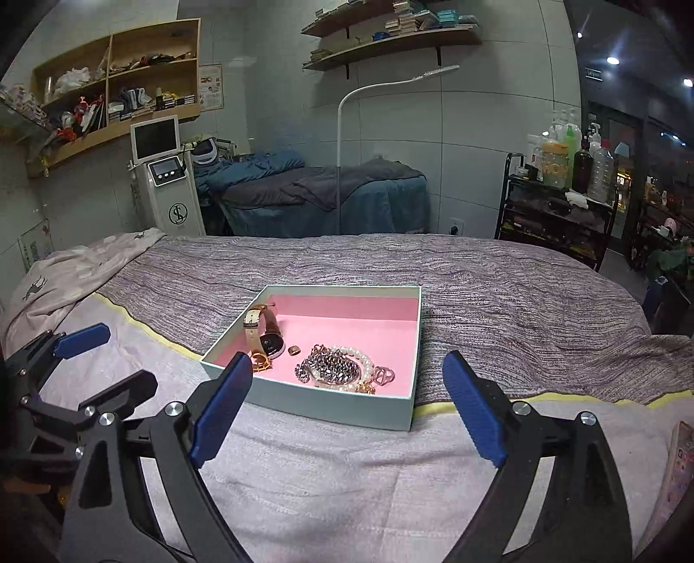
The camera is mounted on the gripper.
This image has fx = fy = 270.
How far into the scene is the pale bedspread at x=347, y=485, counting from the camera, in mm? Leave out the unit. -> 151
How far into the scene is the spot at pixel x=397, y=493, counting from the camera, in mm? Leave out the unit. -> 140
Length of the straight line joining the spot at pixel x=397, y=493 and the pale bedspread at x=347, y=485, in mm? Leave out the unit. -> 37
